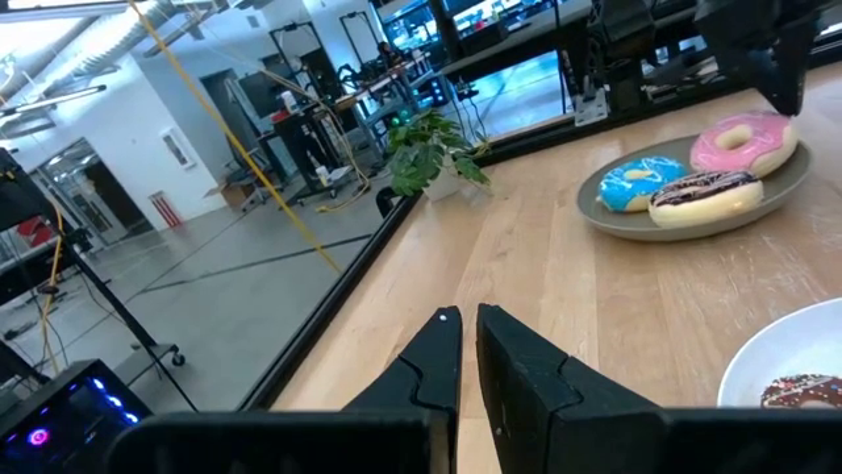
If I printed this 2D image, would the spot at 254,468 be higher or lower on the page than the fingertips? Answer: Lower
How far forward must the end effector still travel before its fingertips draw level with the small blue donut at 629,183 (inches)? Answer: Approximately 12.8in
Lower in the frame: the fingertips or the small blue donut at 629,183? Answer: The fingertips
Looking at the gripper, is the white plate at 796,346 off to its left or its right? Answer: Right
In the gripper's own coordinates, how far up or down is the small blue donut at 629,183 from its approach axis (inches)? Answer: 1.4in down
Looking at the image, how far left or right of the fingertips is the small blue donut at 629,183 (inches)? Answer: 7.7in to the right
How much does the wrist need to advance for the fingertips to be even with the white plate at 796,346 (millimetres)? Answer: Approximately 103mm
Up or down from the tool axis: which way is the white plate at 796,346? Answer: Down
